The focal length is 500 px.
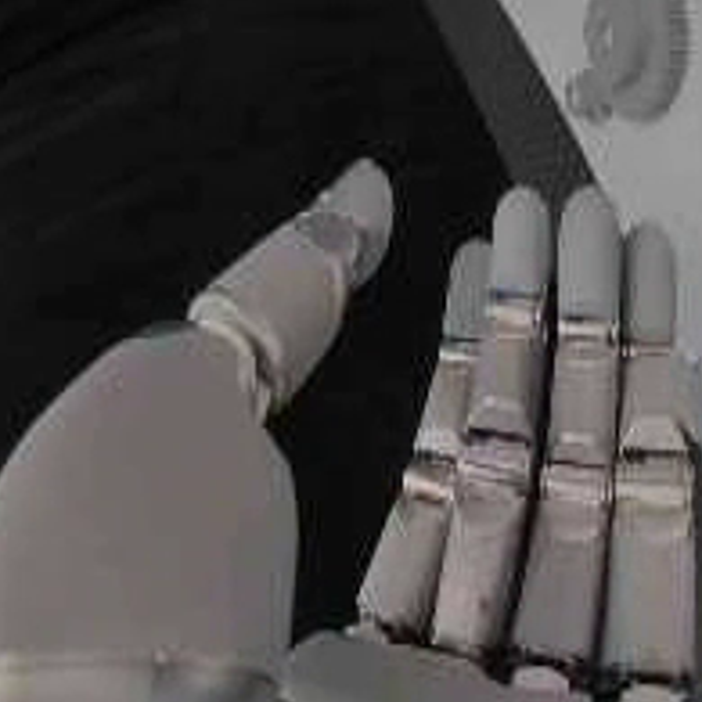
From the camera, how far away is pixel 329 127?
91.9cm

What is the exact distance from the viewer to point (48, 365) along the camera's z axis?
2.608ft

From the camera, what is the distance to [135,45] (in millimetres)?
1099

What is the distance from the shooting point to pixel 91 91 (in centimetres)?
105.7

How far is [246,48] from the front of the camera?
103.1cm

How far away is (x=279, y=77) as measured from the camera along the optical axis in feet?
3.221

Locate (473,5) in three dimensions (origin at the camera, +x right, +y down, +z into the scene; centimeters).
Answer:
(10.2, -22.8, 36.1)

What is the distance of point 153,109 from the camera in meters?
0.994

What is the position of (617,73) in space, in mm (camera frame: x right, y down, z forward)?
(110, -91, 173)

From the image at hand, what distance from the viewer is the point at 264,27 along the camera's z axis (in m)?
1.053

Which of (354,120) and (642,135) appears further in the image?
(354,120)

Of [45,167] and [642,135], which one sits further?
[45,167]

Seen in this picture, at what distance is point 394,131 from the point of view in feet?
2.971

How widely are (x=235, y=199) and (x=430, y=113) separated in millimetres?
401

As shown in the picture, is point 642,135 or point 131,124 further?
point 131,124

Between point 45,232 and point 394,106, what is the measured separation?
76.2cm

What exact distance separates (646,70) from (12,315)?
105.2 cm

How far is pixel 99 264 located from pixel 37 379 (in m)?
0.211

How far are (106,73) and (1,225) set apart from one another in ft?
1.321

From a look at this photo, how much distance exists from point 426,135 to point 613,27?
2.508 feet

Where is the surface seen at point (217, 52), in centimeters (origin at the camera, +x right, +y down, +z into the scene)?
(-30.7, -56.0, 103.8)
